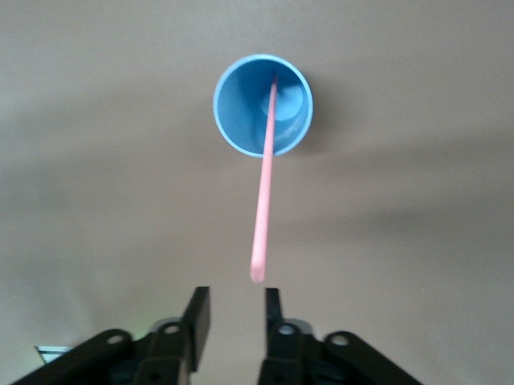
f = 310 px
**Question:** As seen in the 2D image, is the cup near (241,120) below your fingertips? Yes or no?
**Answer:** No.

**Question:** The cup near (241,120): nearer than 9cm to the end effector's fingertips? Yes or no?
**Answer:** No.

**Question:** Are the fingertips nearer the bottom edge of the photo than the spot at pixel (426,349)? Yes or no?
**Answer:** No.

